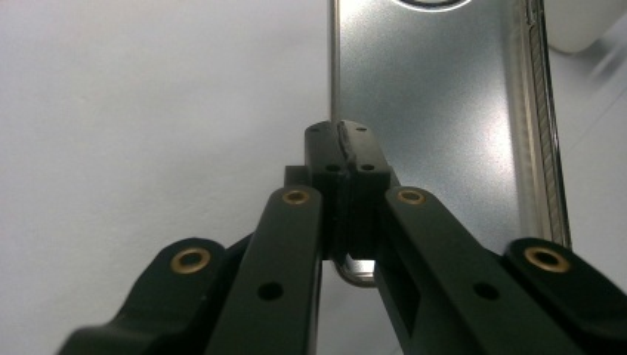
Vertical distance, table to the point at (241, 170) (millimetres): 0
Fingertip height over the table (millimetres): 85
